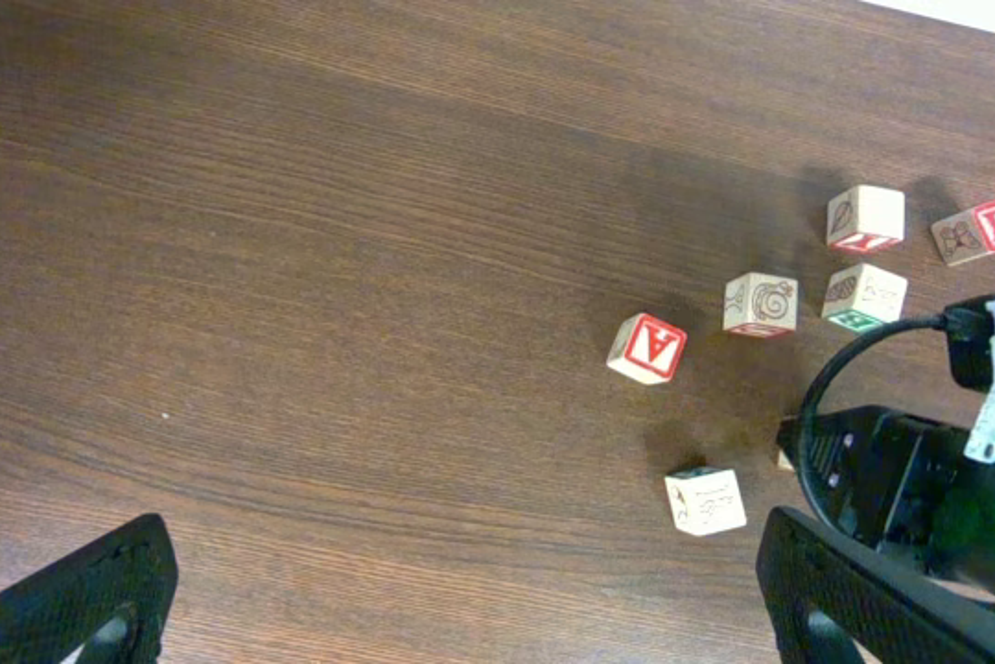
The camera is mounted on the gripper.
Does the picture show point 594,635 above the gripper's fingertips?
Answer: No.
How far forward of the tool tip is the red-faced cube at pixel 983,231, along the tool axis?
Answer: About 29.0 centimeters, forward only.
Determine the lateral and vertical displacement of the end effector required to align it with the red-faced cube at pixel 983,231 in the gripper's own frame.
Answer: You'd move 32.0 centimeters to the right and 3.3 centimeters down.
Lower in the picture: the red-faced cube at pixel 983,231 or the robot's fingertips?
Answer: In the picture, the robot's fingertips appear lower than the red-faced cube at pixel 983,231.
